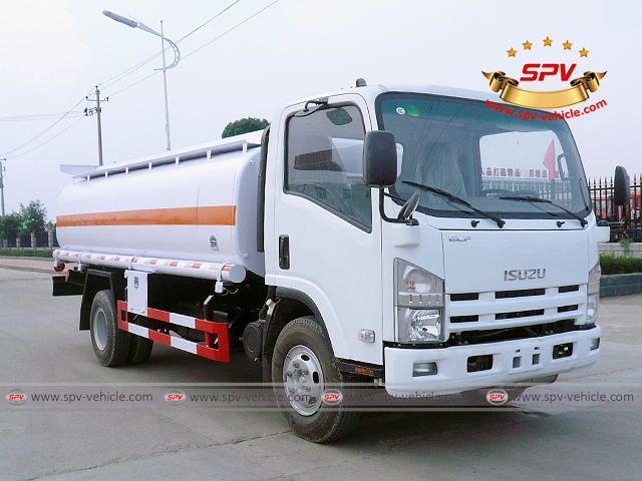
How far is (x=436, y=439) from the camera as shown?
5250 millimetres

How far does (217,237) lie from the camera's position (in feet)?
19.8

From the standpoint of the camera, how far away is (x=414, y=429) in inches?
217

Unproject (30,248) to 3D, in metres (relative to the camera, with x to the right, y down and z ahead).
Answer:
(-29.47, 0.76, 70.88)

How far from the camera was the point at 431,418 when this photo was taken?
5.85 meters

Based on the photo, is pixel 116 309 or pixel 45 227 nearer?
pixel 116 309

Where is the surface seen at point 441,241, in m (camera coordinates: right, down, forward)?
(0.76, 0.00, 4.37)

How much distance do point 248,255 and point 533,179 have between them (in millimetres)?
2337

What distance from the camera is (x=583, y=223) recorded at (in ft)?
16.9

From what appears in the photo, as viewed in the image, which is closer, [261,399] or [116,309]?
[261,399]

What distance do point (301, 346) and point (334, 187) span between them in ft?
3.95

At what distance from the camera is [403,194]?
446 cm

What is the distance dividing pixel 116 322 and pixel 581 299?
17.0ft

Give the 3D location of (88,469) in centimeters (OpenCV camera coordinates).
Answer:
(-155, 153, 468)

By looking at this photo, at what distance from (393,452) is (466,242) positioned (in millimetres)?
1626

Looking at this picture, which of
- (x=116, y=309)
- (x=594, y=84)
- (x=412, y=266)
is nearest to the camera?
(x=412, y=266)

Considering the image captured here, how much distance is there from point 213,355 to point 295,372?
1238 mm

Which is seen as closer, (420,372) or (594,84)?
(420,372)

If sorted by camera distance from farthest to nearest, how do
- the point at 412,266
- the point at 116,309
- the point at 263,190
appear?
the point at 116,309 > the point at 263,190 > the point at 412,266

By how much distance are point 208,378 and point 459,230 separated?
4051mm

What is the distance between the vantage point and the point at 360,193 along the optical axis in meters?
4.66

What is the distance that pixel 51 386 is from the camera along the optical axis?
7.21m

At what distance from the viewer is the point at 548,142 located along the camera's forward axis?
17.6ft
